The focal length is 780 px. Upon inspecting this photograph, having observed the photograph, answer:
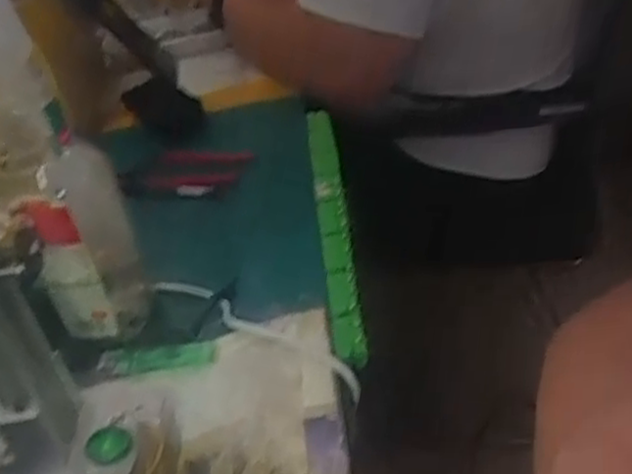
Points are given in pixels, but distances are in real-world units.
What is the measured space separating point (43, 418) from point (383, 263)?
0.785 metres

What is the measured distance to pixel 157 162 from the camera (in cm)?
74.0

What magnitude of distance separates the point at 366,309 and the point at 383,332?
54mm

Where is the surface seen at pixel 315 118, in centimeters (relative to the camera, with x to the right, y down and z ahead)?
(-0.1, -11.5, 75.1)

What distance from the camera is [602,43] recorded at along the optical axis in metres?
0.905

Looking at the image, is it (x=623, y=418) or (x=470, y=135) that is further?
(x=470, y=135)

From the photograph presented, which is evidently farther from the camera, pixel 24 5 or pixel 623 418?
pixel 24 5

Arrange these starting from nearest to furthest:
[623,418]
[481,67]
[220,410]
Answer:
[623,418] < [220,410] < [481,67]

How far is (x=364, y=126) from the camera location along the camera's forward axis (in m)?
0.942

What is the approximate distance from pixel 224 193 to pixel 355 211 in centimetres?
42.1

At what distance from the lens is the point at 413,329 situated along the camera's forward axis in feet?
4.086

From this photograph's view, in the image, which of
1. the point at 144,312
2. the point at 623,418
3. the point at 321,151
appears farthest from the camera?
the point at 321,151

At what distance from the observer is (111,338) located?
1.765 feet

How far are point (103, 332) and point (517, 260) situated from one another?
0.784 m

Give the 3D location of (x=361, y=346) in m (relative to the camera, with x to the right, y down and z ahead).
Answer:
(0.028, 0.069, 0.489)

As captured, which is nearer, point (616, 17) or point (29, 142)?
point (29, 142)

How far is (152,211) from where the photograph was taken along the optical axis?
69.2cm

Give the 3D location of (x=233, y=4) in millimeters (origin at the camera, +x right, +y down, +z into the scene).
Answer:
(-88, -248, 830)

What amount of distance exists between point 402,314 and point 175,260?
57.5 centimetres

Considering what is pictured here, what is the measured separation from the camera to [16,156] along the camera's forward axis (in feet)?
1.634

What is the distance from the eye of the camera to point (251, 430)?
0.450 m

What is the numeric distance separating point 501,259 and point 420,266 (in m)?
0.124

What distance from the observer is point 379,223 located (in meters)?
1.085
